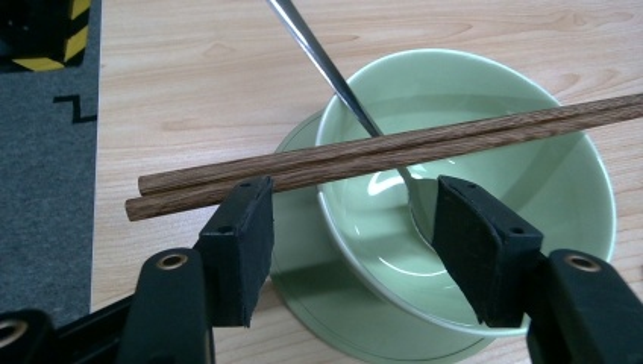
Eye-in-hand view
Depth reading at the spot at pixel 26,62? The camera is separated from the spot at pixel 26,62 by 37.0 inches.
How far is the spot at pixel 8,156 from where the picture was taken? From where the picture was taken, the spot at pixel 8,156 is about 32.7 inches away.
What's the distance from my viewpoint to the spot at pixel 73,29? The range from the camera to the spot at pixel 73,29 is 39.2 inches.
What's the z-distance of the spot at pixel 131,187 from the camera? The depth at the spot at pixel 131,187 is 7.2 inches.
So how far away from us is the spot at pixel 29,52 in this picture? From the lens, the spot at pixel 29,52 is about 37.1 inches away.
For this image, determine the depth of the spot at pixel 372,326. The camera sees the spot at pixel 372,326 at a depth of 6.4 inches.
